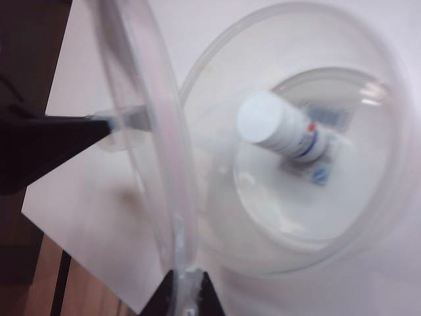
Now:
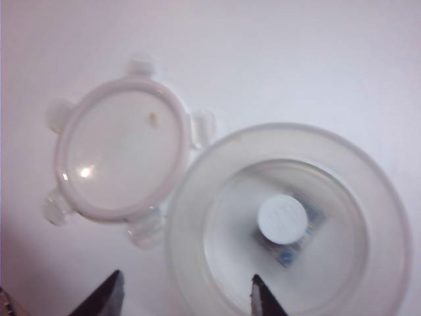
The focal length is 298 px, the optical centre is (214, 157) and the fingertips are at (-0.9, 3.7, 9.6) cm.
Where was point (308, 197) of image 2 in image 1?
[324, 102]
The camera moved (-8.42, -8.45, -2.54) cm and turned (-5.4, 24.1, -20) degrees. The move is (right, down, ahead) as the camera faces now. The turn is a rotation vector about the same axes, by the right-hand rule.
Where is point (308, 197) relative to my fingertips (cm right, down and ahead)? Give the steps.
Match in image 1: (324, 102)
Lens distortion: small
Corrected for the turn = (324, 102) rotated by (5.4, -24.1, 20) degrees = (213, 96)
Disparity in y = 96 − 197 = -101 px
Pixels from centre = 96 − 157 = -61 px
Depth = (focal length × move down − pixels from centre × move ahead) ÷ disparity = (298 × (-8.45) − (-61) × (-2.54)) ÷ (-101) = (-2518.1 − 154.94) ÷ (-101) = -2673.04 ÷ (-101) = 26.5 cm
Right of the camera = (x − centre x) × depth ÷ focal length = (308 − 214) × 26.5 ÷ 298 = 8.4 cm
Down from the camera = (y − centre y) × depth ÷ focal length = (197 − 157) × 26.5 ÷ 298 = 3.6 cm
Offset = (right, down, depth) − fingertips = (8.4, 3.6, 26.5) − (-0.9, 3.7, 9.6) = (9.3, -0.1, 16.9) cm
If I closed now, would that point be between the fingertips? no
